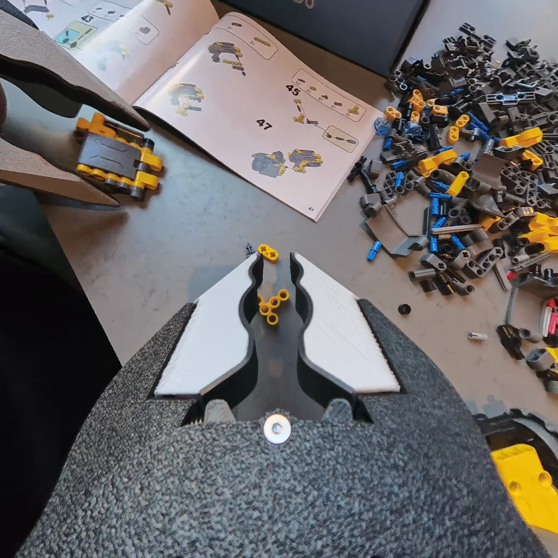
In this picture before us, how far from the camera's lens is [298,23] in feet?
0.703

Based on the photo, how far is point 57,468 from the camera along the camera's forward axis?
6.35 inches

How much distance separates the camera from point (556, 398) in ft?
0.531

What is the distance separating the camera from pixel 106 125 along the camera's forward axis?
0.542ft

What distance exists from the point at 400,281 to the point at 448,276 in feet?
0.123

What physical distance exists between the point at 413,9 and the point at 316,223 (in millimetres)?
171

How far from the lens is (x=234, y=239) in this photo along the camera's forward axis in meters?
0.176

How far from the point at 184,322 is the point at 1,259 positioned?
26.2cm

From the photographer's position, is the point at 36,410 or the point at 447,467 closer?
the point at 447,467

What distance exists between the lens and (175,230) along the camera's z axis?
0.175 meters

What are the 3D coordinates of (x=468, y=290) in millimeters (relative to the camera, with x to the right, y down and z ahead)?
(139, 8, 172)

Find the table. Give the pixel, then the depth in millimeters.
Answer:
(181,241), 173 millimeters

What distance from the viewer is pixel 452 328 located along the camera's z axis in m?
0.169

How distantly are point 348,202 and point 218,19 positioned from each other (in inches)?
8.48

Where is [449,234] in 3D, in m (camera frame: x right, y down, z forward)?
(0.131, -0.034, 0.181)

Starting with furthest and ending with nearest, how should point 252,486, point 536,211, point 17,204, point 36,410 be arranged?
point 17,204 → point 536,211 → point 36,410 → point 252,486

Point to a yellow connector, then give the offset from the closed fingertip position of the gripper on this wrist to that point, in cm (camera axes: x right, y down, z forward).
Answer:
[271,305], offset (-0.4, 3.2, 0.6)

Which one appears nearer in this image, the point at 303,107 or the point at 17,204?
the point at 303,107

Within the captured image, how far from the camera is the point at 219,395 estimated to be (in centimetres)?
6.5
